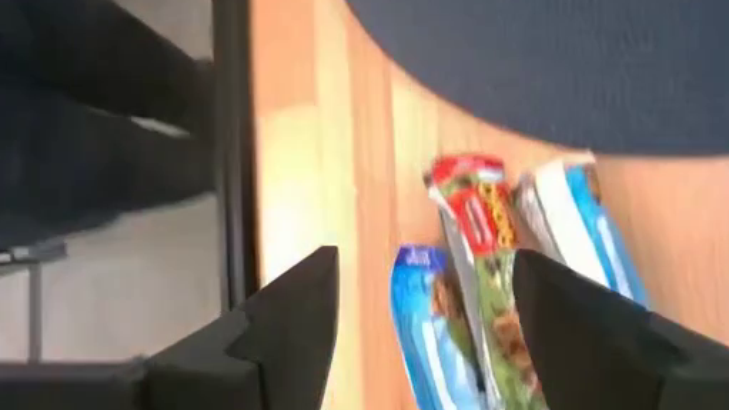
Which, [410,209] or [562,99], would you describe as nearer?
[562,99]

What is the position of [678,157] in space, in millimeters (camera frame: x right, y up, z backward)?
(132, 20, -186)

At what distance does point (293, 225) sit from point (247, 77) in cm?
10.1

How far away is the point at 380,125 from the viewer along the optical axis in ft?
0.829

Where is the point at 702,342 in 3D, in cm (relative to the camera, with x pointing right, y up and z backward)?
(4.6, -1.9, -6.1)

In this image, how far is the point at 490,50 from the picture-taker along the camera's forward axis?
8.78 inches

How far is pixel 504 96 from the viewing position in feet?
0.720

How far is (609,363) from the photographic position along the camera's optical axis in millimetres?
67

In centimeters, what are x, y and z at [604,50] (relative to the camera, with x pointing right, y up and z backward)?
(10.8, 6.9, -20.0)

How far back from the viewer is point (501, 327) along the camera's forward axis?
0.194 meters

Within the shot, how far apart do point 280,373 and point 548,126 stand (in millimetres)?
185

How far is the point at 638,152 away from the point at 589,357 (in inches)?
6.05

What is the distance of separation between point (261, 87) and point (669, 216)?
0.769 ft

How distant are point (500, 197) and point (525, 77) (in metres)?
0.060

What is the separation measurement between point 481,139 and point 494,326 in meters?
0.090

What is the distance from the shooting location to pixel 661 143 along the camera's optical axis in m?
0.189

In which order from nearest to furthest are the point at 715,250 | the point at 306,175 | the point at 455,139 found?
the point at 715,250
the point at 455,139
the point at 306,175

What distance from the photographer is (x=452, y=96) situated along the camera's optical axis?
23.1cm

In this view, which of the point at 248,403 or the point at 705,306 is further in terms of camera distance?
the point at 705,306

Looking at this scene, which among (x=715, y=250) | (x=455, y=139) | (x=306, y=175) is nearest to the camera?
(x=715, y=250)

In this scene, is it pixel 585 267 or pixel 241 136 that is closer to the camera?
pixel 585 267

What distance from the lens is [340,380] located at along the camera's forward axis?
26.3 cm

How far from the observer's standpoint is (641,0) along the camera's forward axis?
193 millimetres
